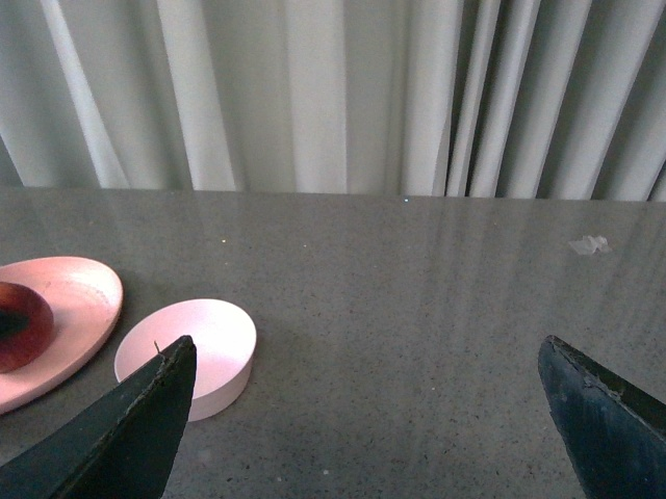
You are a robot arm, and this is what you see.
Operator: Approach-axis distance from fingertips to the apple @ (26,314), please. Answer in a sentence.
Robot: Along the tool axis, the apple @ (26,314) sits beyond the tool tip by 23.5 centimetres.
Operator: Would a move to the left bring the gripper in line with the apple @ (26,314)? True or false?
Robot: true
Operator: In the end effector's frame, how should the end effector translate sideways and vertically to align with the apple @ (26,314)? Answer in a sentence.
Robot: In gripper coordinates, pointing the fingers straight at the apple @ (26,314) calls for a shift of 30.4 centimetres left and 17.8 centimetres down.
